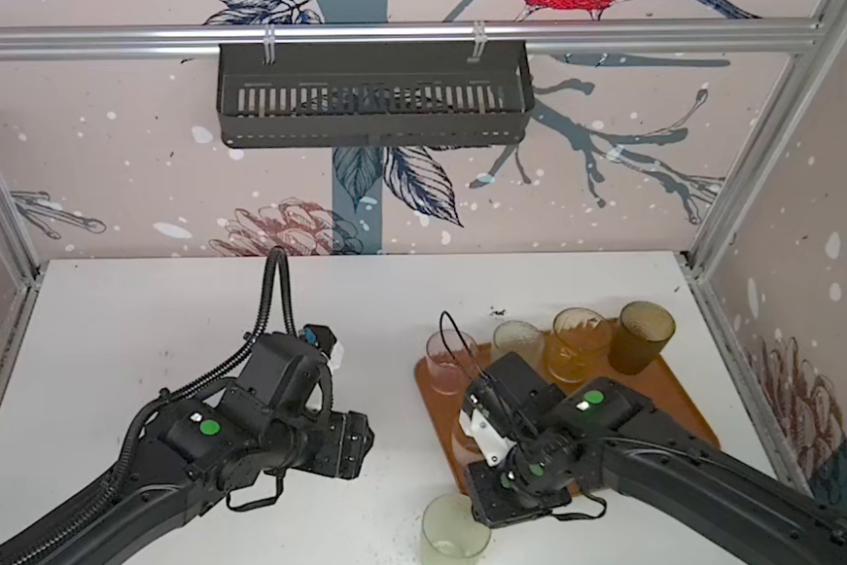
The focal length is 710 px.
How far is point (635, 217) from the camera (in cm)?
121.5
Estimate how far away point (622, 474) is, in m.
0.554
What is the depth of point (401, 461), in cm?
98.0
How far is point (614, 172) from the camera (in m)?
1.140
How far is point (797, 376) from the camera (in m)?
1.016
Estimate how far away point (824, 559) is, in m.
0.448
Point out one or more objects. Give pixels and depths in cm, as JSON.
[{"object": "yellow clear glass", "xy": [574, 330], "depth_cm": 105.9}, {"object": "tall brown textured glass", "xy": [645, 328], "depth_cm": 106.0}]
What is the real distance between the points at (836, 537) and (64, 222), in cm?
111.9
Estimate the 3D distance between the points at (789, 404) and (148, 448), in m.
0.957
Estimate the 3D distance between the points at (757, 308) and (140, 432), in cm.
100.5
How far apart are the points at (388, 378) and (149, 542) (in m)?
0.591
